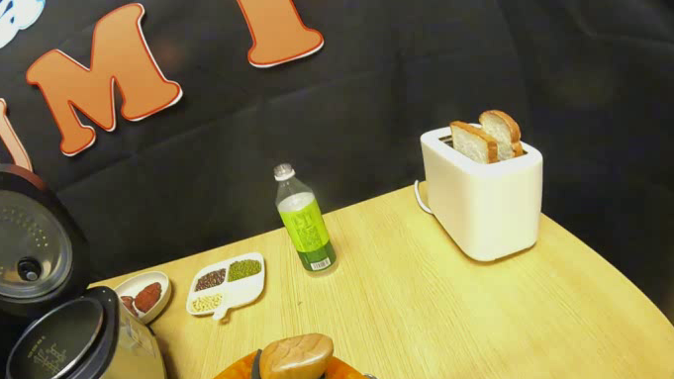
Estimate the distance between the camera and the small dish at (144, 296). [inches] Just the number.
22.2
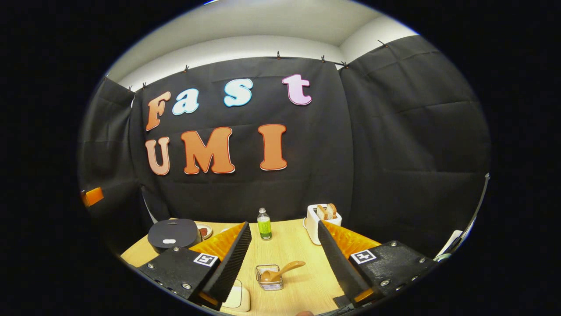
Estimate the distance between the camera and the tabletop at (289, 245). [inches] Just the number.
22.3
